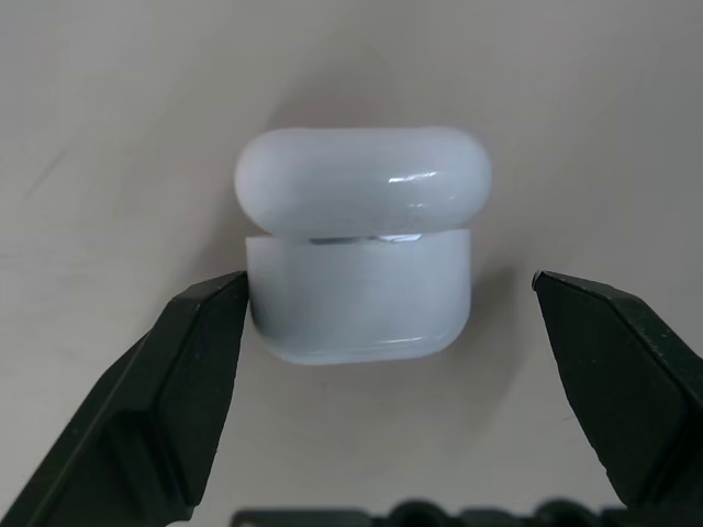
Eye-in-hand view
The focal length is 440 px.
The small rounded glossy white case at pixel <361, 258> sits 8.4 centimetres from the camera.
Measured from the camera, pixel <664, 474> is 6.4 centimetres away.
The camera is separated from pixel <421, 286> by 8.5 centimetres.
In camera coordinates, pixel <207, 246> has a depth of 9.5 centimetres.
The distance of pixel <259, 250> from the small rounded glossy white case at pixel <361, 258> is about 2.0 centimetres.
From the viewpoint of this photo, pixel <259, 250> is 8.3 centimetres away.
